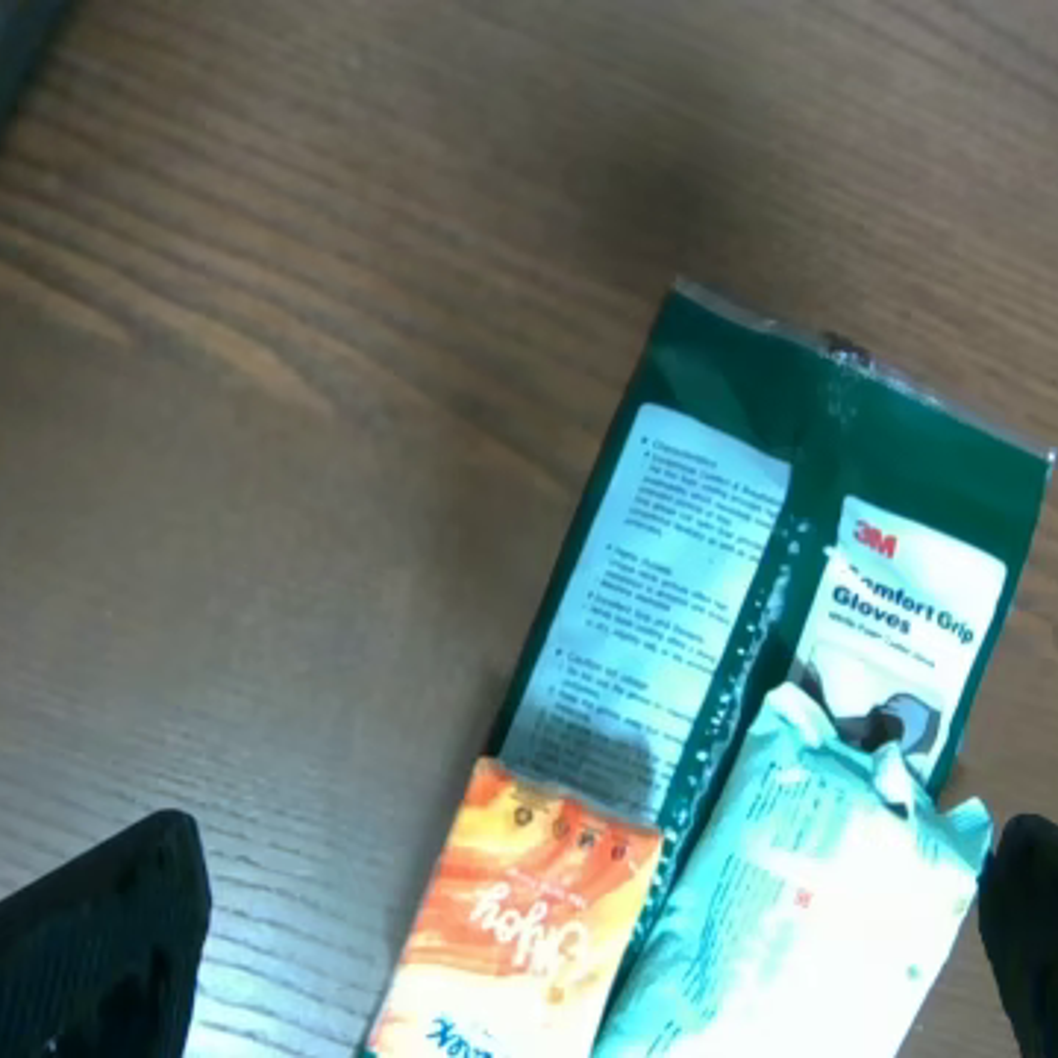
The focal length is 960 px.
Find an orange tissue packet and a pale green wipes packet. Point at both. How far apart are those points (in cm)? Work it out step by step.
Orange tissue packet: at (533, 900), depth ≈ 23.3 cm
Pale green wipes packet: at (794, 956), depth ≈ 24.6 cm
Offset across the image ≈ 7.0 cm
Depth offset = 24.6 - 23.3 = 1.3 cm
Total distance = √(offset across the image² + depth offset²) = √(7.0² + 1.3²) = 7.1 cm
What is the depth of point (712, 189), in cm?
31.2
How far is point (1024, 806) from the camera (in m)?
0.302
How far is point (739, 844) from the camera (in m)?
0.253
